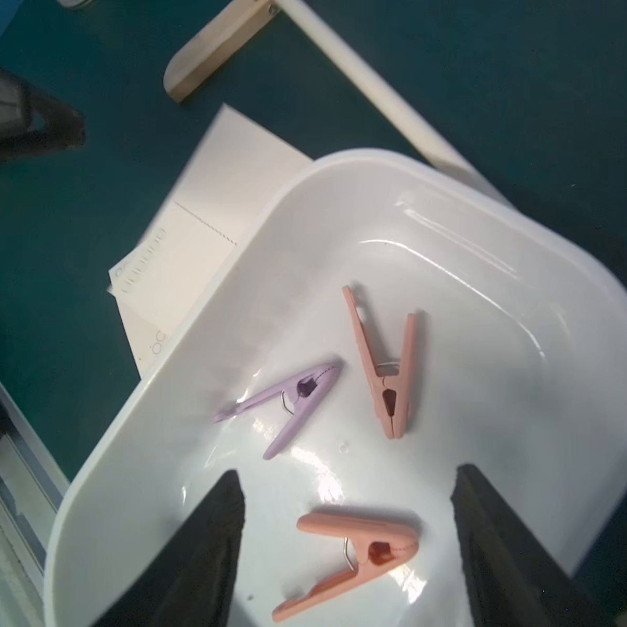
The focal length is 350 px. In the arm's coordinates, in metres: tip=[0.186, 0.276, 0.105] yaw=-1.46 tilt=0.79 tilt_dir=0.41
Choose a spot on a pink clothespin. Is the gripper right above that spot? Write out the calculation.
Pink clothespin: at (390, 388)
Spot straight below the gripper: (395, 451)
Offset right in the picture: about -0.001 m
Offset up in the picture: about 0.030 m
Picture right, in the arm's axes = (cos(yaw), sin(yaw)) = (cos(-1.46), sin(-1.46)) = (0.111, -0.994)
Picture up, in the arm's axes = (-sin(yaw), cos(yaw)) = (0.994, 0.111)
Move = offset right * picture right + offset up * picture up = -0.001 * (0.111, -0.994) + 0.030 * (0.994, 0.111) = (0.030, 0.004) m
Goal = tip + move = (0.186, 0.276) + (0.030, 0.004) = (0.216, 0.280) m
Distance to move = sqrt(0.030^2 + 0.004^2) = 0.030 m
Lined up (within 0.02 m)? 0.030 >= 0.02, so no
